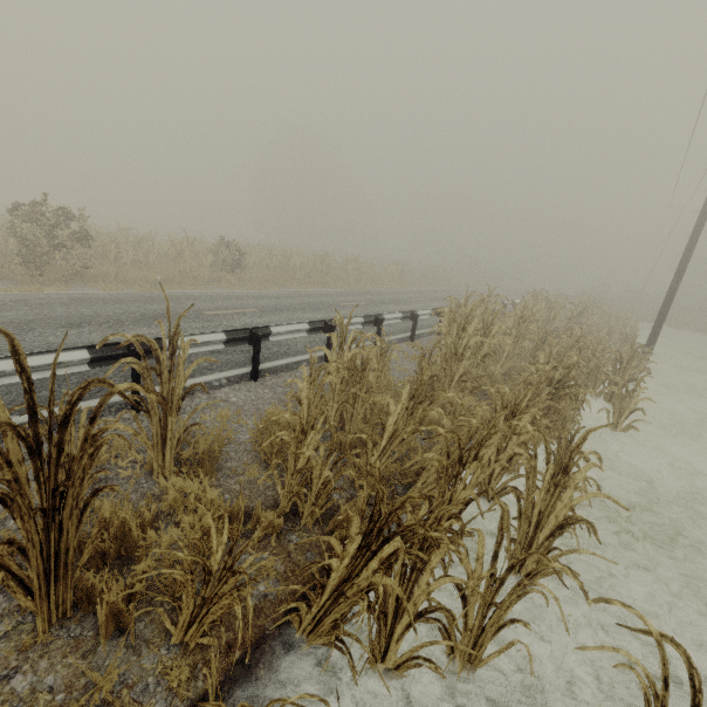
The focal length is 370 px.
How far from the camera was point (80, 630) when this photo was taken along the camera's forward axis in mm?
2505

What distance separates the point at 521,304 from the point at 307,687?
1357cm

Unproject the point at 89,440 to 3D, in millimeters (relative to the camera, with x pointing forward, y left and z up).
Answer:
(2169, 1511, -496)

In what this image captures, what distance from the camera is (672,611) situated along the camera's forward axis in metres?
4.00

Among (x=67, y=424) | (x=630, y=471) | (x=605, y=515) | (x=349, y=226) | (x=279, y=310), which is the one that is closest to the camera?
(x=67, y=424)

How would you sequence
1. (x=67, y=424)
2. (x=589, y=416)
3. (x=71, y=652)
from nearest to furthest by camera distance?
1. (x=67, y=424)
2. (x=71, y=652)
3. (x=589, y=416)

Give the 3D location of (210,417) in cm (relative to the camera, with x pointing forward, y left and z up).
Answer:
(539, 205, -90)

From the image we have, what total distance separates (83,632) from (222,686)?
978mm

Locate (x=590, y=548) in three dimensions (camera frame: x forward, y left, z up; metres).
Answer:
(4.72, -3.00, -2.46)

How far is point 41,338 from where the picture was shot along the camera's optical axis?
655cm

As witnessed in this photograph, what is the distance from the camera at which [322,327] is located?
26.9 ft

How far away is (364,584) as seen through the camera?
2388 millimetres

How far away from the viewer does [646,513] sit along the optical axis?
568 centimetres

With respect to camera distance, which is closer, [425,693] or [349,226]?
[425,693]

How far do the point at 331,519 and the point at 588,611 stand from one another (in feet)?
9.12

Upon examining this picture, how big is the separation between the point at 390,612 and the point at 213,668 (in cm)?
131

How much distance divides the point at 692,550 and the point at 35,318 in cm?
1163

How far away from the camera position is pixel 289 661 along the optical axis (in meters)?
2.80

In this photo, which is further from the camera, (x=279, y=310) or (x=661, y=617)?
(x=279, y=310)

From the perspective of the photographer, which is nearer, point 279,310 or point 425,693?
point 425,693

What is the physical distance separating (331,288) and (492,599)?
19550 mm

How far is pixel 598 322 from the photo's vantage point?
18940mm
